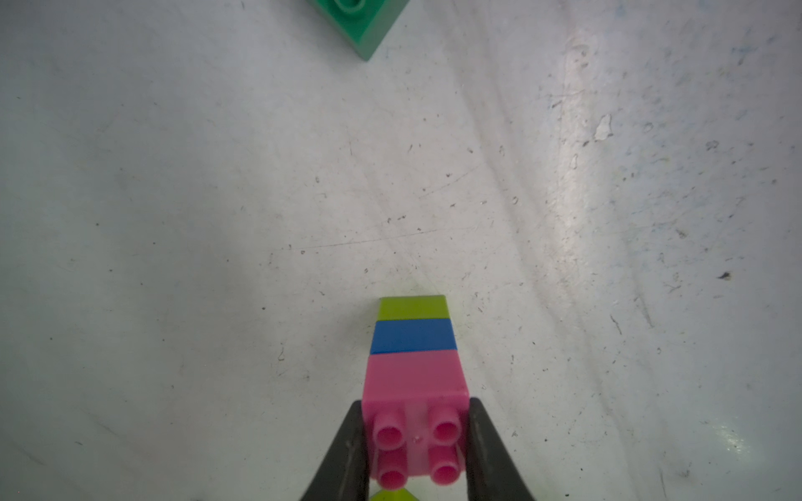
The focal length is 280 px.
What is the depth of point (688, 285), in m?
0.135
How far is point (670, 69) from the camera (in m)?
0.105
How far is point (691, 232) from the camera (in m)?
0.126
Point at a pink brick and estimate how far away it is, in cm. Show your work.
Position in the image: (416, 388)
Edge pixels: (364, 422), (466, 416)
Span in the image = √((466 - 364)² + (422 - 416)²) = 102 px
True span ≈ 3.0 cm
Distance = focal length × true span / span in the image = 280 × 3.0 / 102 = 8.2 cm
